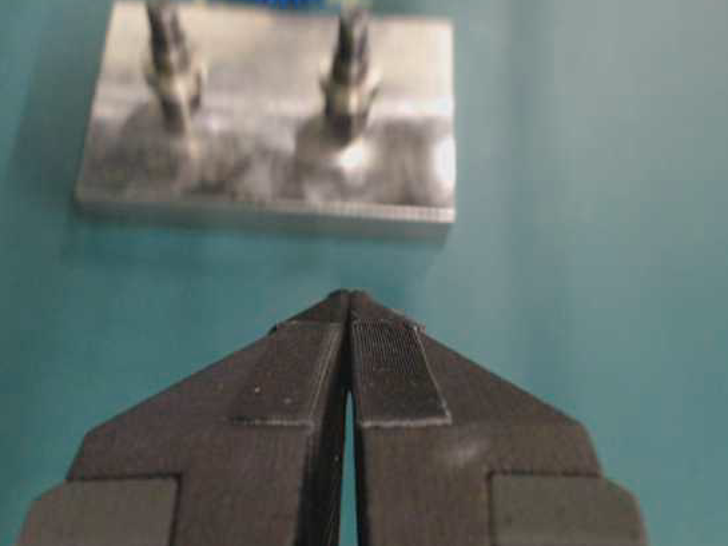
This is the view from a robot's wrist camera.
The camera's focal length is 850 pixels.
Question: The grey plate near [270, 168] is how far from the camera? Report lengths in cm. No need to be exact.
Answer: Around 34 centimetres.

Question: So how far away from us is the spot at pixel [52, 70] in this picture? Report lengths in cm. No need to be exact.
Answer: Around 38 centimetres.

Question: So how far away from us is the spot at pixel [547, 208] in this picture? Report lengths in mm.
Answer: Around 363 millimetres.

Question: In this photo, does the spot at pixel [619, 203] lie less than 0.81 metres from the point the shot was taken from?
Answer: Yep.

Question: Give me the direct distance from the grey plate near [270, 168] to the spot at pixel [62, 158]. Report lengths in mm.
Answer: Around 94 millimetres.

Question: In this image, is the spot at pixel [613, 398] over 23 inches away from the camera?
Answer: Nope.

